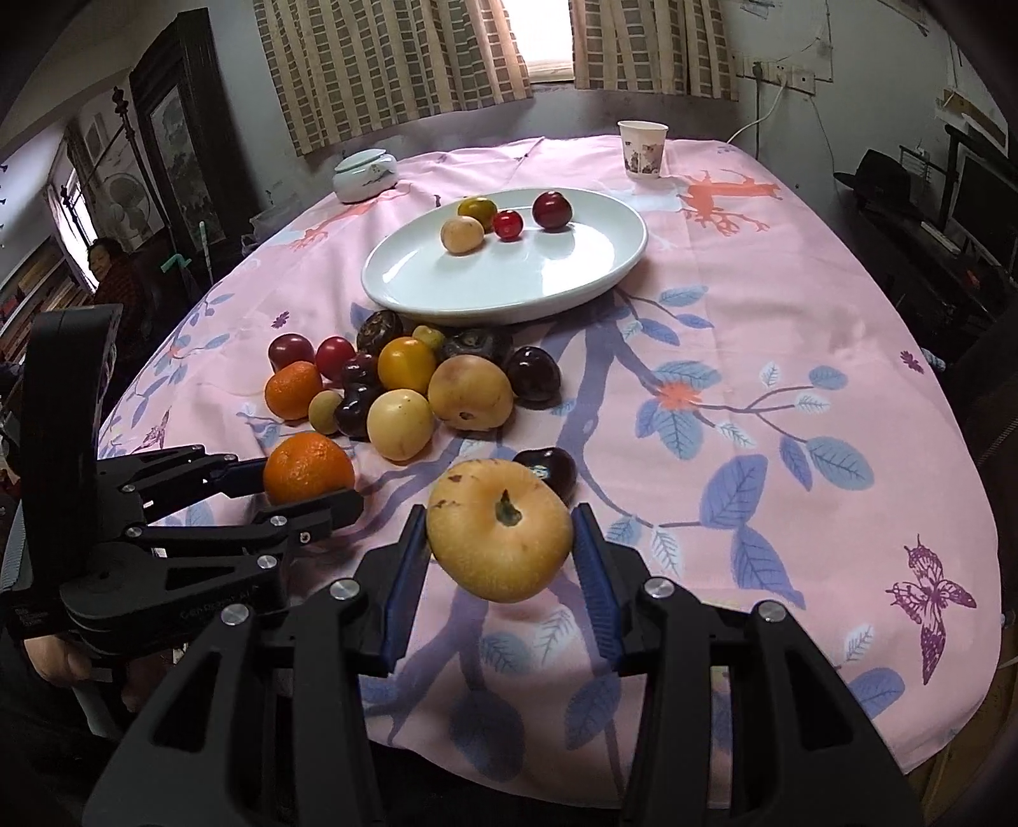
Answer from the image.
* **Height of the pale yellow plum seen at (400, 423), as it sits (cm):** 2.9
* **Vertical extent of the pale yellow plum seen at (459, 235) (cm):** 3.4
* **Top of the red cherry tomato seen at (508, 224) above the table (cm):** 2.6
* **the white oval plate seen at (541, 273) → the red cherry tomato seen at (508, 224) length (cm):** 7.9
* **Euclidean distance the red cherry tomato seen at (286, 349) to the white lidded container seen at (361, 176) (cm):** 53.0
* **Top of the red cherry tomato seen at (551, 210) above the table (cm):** 3.6
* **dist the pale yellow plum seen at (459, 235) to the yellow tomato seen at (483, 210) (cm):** 5.3
